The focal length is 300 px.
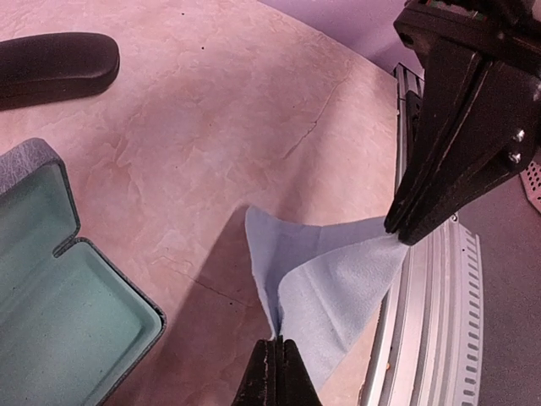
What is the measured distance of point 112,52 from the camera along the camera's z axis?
7.58 inches

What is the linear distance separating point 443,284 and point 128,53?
362mm

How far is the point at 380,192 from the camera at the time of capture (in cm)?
26.2

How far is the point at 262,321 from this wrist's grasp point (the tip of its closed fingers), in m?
0.072

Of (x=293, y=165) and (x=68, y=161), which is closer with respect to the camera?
(x=68, y=161)

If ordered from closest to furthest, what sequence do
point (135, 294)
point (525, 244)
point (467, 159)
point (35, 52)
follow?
point (467, 159)
point (135, 294)
point (35, 52)
point (525, 244)

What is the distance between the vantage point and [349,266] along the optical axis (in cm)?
13.6

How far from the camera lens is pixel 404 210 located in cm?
10.6

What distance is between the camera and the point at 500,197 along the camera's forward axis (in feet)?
1.211

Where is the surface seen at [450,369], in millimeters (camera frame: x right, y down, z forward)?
(146, 135, 186)

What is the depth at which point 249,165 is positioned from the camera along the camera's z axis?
0.723 feet

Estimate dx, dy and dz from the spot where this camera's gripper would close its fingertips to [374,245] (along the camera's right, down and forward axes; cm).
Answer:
(4.6, -3.2, 3.5)

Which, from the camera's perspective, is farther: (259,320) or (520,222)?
(520,222)

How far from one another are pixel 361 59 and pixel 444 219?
39.2 cm

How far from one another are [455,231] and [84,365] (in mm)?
333

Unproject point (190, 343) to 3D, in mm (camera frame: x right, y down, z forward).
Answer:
(-43, 74, 142)

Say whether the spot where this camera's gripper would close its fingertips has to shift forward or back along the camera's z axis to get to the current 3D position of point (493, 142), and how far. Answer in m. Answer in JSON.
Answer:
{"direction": "back", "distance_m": 0.017}

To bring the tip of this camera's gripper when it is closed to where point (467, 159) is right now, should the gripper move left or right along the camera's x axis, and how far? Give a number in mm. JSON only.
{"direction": "right", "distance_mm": 65}

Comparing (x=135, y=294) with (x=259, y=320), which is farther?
(x=259, y=320)

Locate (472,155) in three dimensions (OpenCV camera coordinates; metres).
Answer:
(0.067, -0.016, 0.084)

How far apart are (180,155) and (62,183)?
0.354 ft

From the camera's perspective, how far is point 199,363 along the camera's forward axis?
13.8 cm

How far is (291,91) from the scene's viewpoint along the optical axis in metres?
0.293

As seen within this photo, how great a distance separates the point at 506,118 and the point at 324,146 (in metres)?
0.195

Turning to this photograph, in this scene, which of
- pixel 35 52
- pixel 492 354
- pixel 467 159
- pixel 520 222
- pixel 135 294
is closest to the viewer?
pixel 467 159

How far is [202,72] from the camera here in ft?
0.850

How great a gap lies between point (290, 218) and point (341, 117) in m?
0.150
